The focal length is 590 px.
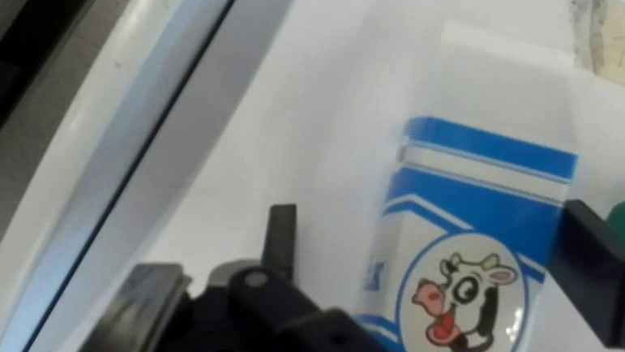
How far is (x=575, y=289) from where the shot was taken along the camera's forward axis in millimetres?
150

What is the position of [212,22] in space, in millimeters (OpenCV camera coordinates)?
(-29, -44, 171)

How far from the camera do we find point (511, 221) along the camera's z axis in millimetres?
151

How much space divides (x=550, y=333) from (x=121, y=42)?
16.6 cm

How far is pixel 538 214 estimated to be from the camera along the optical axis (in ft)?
0.496

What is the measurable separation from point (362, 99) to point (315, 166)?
26mm

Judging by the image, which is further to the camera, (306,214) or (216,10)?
(306,214)

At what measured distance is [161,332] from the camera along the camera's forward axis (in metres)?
0.102

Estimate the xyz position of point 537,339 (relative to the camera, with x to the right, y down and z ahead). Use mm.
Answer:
(77, 56, 203)

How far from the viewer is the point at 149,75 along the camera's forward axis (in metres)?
0.138

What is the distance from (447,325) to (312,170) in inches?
2.58

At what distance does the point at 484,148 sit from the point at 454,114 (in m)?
0.042

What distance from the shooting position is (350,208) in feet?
0.631

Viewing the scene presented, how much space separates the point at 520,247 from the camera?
151 mm

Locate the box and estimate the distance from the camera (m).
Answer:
[478, 182], 0.151 m

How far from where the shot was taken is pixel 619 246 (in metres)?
0.134

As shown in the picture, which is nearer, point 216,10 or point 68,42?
point 216,10
